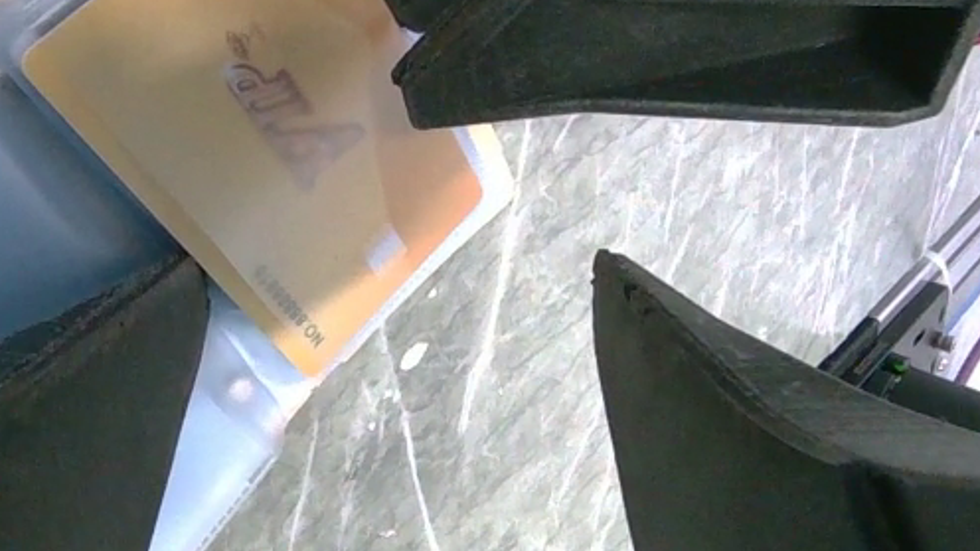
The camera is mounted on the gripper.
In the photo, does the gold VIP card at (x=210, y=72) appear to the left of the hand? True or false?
True
